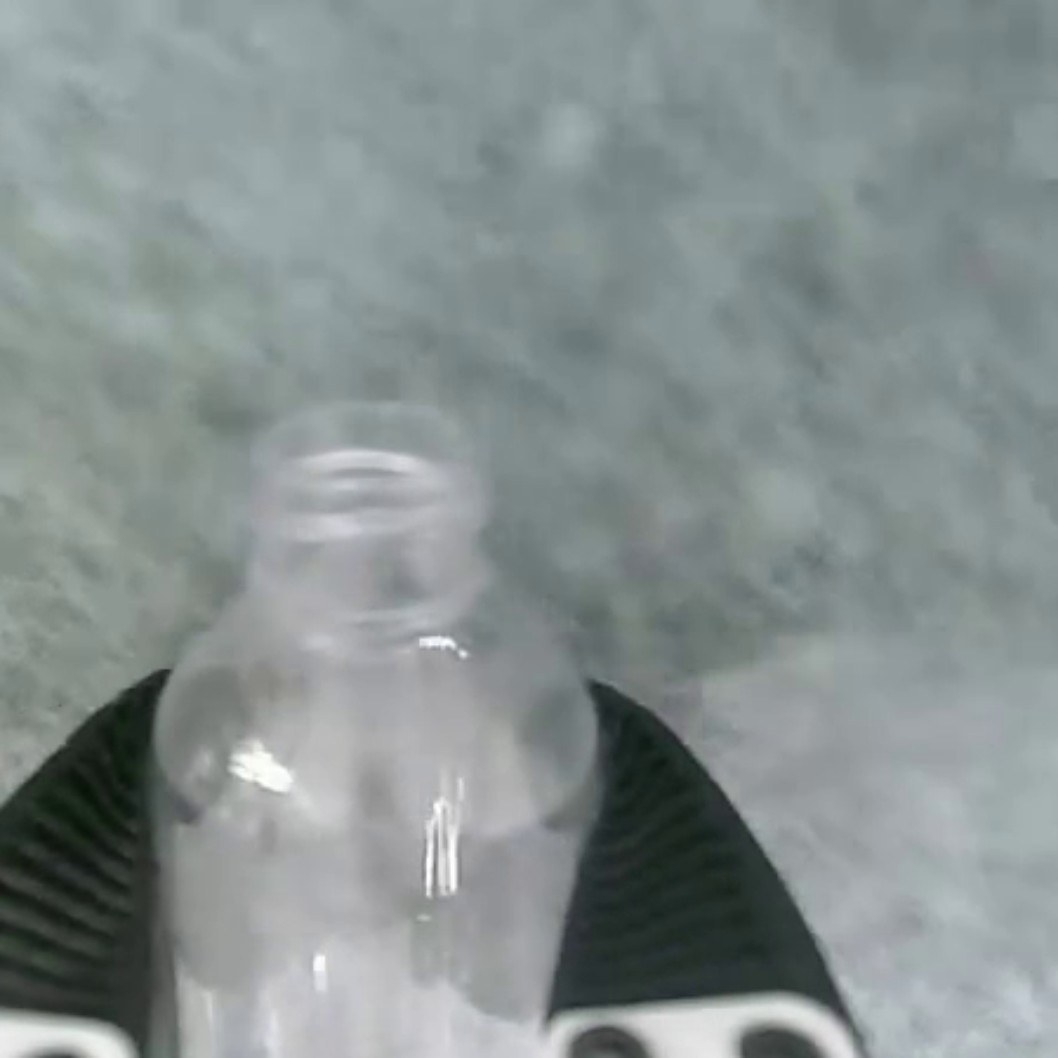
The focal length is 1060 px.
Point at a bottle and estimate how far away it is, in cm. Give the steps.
Pixel: (413, 705)
Opposite edges: (154, 743), (597, 743)
Apparent span = 597 - 154 = 443 px
Physical span: about 4.4 cm
Distance from the camera = focal length * physical span / apparent span = 1060 * 4.4 / 443 = 10.5 cm
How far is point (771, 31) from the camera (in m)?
0.089
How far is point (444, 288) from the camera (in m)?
0.099
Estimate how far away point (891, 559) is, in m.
0.110
